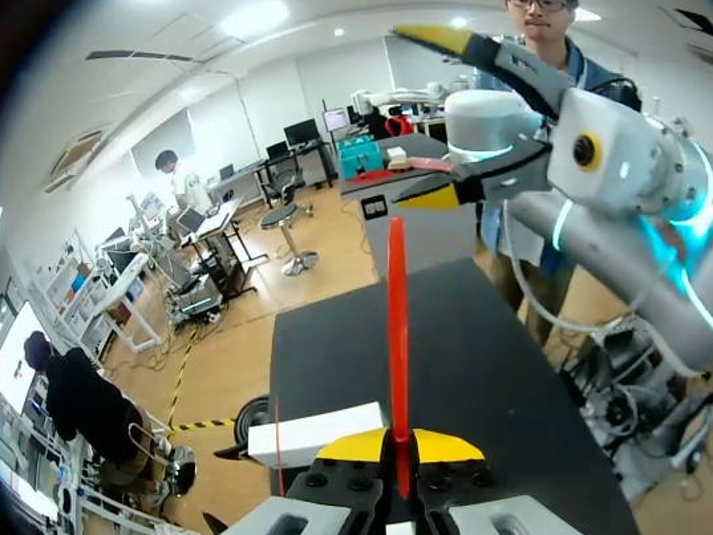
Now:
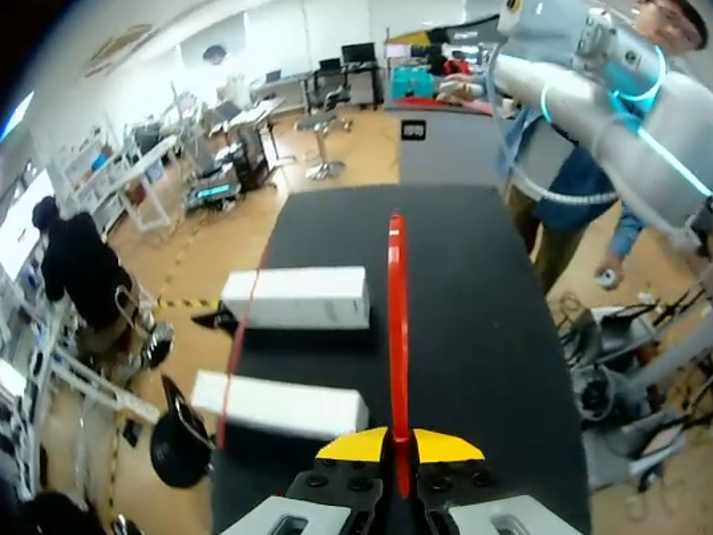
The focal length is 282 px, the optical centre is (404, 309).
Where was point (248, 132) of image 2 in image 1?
[216, 238]
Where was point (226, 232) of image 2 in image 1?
[220, 346]
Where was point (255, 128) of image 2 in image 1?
[222, 233]
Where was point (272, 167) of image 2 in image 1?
[247, 269]
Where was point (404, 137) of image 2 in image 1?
[367, 216]
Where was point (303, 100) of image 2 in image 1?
[260, 192]
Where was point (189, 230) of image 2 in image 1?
[182, 347]
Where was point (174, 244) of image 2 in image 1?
[171, 364]
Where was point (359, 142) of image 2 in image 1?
[324, 227]
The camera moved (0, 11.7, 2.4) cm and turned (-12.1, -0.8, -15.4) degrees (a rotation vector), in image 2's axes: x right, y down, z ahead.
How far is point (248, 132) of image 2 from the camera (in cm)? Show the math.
Match in image 1: (216, 238)
Lens distortion: too large to triangulate
Depth ≈ 221.2 cm
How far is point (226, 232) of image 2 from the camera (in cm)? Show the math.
Match in image 1: (220, 346)
Lens distortion: too large to triangulate
Depth ≈ 194.6 cm
